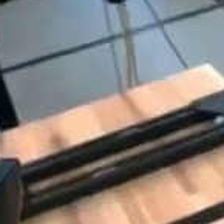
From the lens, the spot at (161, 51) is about 2.53 m away.
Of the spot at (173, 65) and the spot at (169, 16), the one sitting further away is the spot at (169, 16).
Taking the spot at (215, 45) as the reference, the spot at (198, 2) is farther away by 0.43 m.
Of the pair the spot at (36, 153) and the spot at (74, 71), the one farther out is the spot at (74, 71).
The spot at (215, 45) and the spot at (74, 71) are 0.72 m apart.
